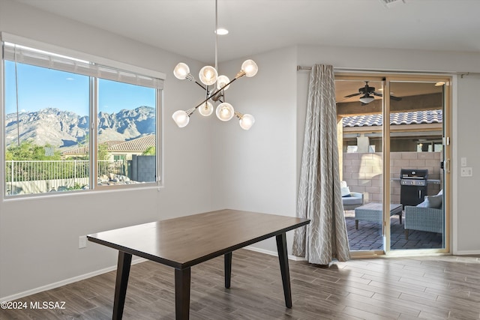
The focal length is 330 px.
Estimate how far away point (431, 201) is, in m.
4.129
